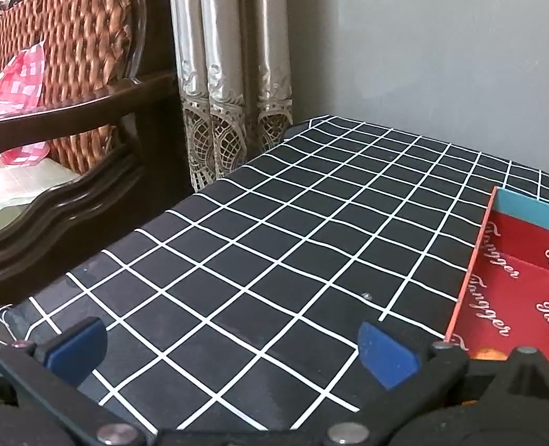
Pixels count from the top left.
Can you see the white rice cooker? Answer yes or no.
No
What is the distance between the camera and the spot at pixel (357, 190), in centimeters?
I'd estimate 40.2 centimeters.
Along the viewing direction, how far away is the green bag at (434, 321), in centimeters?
I can't find the green bag in this picture.
Quick check: how far is the spot at pixel (51, 175) from the spot at pixel (429, 291), in centimeters?
Estimated: 71.8 centimeters.
Where in the image do you see the checked desk, and how far from the camera (in centimeters)?
(271, 241), 32.7 centimeters
